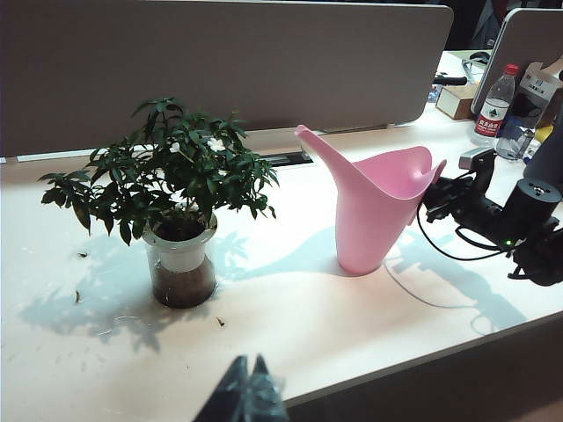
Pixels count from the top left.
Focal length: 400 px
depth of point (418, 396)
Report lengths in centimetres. 128
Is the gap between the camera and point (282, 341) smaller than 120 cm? yes
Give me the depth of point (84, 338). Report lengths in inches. 23
